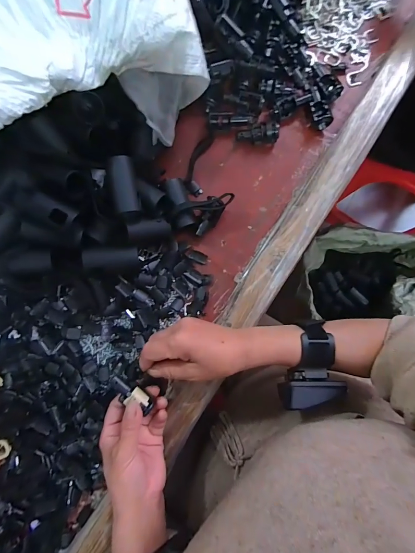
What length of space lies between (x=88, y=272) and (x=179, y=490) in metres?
0.351

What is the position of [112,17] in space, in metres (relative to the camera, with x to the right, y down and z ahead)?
(-0.087, -0.236, 0.269)

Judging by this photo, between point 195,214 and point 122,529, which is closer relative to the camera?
point 122,529

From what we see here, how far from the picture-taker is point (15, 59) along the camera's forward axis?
248mm

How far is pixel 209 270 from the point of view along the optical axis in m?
0.388

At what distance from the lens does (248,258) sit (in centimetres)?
39.1

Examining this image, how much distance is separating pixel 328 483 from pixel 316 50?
1.655 ft

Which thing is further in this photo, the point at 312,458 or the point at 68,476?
the point at 68,476

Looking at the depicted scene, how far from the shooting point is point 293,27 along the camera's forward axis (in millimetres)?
363

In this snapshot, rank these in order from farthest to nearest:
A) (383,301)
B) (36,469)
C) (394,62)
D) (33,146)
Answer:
(383,301)
(394,62)
(36,469)
(33,146)

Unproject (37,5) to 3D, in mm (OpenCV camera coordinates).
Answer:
(-145, -232, 253)

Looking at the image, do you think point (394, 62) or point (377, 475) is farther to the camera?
point (394, 62)

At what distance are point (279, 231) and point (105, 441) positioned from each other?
1.042 ft

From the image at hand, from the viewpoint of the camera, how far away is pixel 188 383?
1.209 feet

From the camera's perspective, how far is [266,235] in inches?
15.41

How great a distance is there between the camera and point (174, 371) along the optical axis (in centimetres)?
30.5

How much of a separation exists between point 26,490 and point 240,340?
12.45 inches

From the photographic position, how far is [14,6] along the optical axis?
250 millimetres

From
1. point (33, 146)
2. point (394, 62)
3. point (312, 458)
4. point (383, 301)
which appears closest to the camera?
point (312, 458)

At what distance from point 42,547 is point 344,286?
2.691 feet

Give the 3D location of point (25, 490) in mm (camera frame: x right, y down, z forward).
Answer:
(-216, 254, 352)

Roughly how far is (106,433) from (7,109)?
1.052 ft

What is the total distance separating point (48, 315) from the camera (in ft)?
1.180
